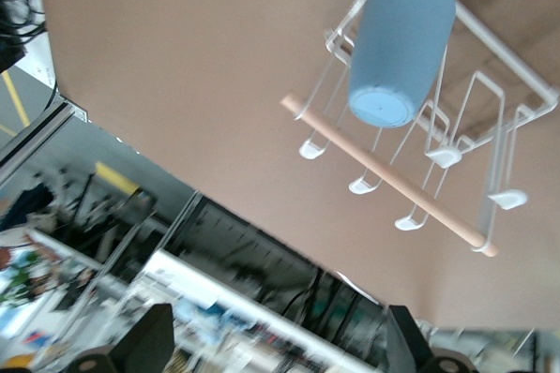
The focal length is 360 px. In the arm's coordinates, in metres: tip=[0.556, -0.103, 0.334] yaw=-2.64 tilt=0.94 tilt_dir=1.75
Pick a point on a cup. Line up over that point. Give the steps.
Cup: pixel (399, 50)
Spot straight below the gripper: (386, 86)
Offset right in the picture ~ 0.000 m
Offset up in the picture ~ 0.010 m
Picture right, in the arm's axes = (cos(yaw), sin(yaw)) = (cos(-2.64), sin(-2.64)) = (-0.877, -0.481)
Picture up, in the arm's axes = (-sin(yaw), cos(yaw)) = (0.481, -0.877)
Move = offset right * picture right + offset up * picture up = 0.000 * (-0.877, -0.481) + 0.010 * (0.481, -0.877) = (0.005, -0.009) m
New position = tip + move = (0.556, -0.103) + (0.005, -0.009) = (0.561, -0.112) m
Length of the move = sqrt(0.005**2 + (-0.009)**2) = 0.010 m
Lined up before moving (within 0.02 m)? 0.010 < 0.02, so yes
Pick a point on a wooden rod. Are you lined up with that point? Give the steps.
Wooden rod: pixel (412, 192)
Spot straight below the gripper: (386, 86)
Offset right in the picture ~ 0.044 m
Offset up in the picture ~ -0.099 m
Picture right, in the arm's axes = (cos(yaw), sin(yaw)) = (cos(-2.64), sin(-2.64)) = (-0.877, -0.481)
Picture up, in the arm's axes = (-sin(yaw), cos(yaw)) = (0.481, -0.877)
Move = offset right * picture right + offset up * picture up = 0.044 * (-0.877, -0.481) + (-0.099) * (0.481, -0.877) = (-0.086, 0.066) m
New position = tip + move = (0.556, -0.103) + (-0.086, 0.066) = (0.470, -0.037) m
Length of the move = sqrt((-0.086)**2 + 0.066**2) = 0.108 m
Lined up (within 0.02 m)? 0.108 >= 0.02, so no
